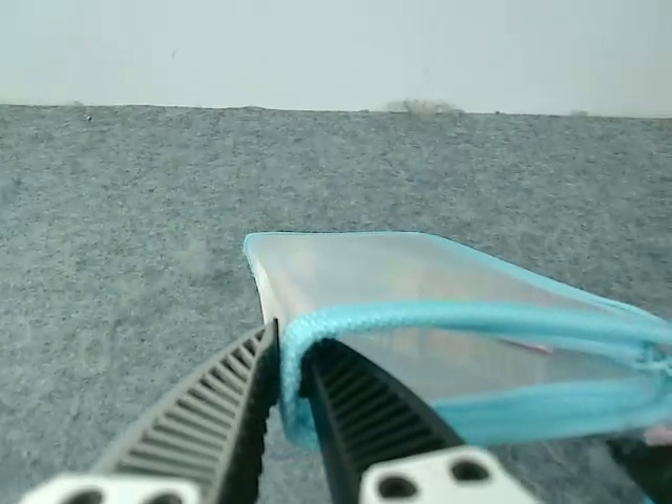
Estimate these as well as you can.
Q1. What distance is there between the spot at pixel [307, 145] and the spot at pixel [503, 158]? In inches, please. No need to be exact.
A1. Just about 7 in.

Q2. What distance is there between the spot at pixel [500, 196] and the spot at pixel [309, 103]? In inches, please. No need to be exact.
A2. Just about 8 in.

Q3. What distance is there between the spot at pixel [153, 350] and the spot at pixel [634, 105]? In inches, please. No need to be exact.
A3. Just about 18 in.

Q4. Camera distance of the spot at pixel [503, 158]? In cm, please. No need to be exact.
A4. That's 40 cm.

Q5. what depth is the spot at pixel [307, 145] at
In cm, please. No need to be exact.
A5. 42 cm.

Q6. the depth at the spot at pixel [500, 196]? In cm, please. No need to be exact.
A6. It's roughly 37 cm from the lens.

